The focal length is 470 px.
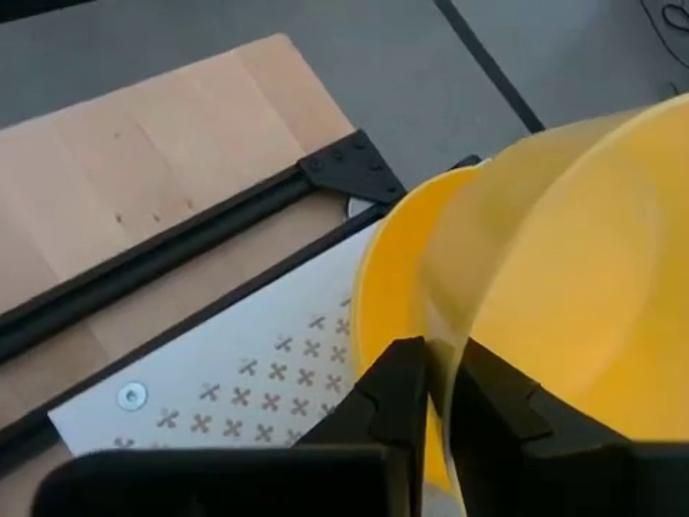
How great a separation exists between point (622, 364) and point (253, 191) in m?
0.243

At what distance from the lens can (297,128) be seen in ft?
1.178

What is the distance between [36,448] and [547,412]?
272 millimetres

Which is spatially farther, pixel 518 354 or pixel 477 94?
pixel 477 94

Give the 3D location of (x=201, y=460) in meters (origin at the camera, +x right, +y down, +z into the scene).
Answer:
(-0.011, 0.015, 0.036)

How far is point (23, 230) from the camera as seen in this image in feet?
0.917

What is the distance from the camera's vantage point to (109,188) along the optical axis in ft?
0.997

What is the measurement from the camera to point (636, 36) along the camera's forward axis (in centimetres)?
184.0

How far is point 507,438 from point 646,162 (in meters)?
0.101

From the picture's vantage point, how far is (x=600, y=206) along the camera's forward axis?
12.8 centimetres

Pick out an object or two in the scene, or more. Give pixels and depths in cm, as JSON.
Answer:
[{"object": "yellow bowl", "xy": [639, 273], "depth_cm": 14.0}]

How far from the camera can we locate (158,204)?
307 millimetres

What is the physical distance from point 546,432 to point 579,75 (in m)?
1.969

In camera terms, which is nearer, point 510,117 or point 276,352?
point 276,352

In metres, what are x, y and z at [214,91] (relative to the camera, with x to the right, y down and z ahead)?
(-0.095, -0.123, 0.351)

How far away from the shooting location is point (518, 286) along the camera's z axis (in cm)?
13.3

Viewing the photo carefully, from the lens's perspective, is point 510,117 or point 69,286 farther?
point 510,117

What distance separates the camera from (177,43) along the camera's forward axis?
1275 mm
